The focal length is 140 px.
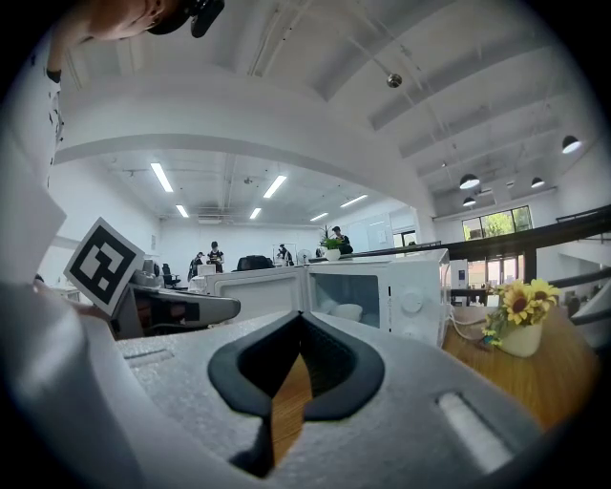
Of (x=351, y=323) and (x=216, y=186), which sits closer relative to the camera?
(x=351, y=323)

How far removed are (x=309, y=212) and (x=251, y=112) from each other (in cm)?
442.2

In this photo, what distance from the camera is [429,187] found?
410.6 cm

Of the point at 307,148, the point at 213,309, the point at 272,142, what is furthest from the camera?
the point at 307,148

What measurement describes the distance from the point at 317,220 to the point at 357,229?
5.248 feet

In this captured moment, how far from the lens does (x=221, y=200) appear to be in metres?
4.269

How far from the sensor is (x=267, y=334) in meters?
0.073

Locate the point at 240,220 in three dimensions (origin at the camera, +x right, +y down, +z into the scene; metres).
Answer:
(-2.303, -0.774, 4.925)

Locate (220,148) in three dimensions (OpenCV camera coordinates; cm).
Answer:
(-83.5, -92.7, 117.1)

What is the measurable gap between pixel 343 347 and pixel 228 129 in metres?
1.700

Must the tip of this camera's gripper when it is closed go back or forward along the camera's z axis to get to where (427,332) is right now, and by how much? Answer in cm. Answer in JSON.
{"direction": "forward", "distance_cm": 8.1}

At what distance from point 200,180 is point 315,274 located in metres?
4.140

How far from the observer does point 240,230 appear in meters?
4.991

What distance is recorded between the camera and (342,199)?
4.953 m

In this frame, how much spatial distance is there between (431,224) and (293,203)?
201.43 inches

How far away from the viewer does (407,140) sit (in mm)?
2716

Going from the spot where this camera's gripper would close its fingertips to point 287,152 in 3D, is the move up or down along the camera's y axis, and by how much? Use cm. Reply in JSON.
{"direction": "up", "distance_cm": 102.5}

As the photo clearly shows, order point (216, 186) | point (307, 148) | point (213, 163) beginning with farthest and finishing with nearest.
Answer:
point (216, 186), point (213, 163), point (307, 148)

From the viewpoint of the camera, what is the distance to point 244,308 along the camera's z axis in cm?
42.8

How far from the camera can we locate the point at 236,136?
3.682 ft

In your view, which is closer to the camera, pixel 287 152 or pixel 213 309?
pixel 213 309

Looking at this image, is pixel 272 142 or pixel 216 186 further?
pixel 216 186

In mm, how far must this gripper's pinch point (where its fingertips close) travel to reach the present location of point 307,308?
468

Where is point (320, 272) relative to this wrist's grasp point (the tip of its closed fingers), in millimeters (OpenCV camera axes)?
(63, 55, 382)

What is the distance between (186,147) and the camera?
1021 mm

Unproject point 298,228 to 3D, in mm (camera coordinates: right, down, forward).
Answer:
(-219, -499, 5558)

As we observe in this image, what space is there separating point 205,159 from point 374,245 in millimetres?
5509
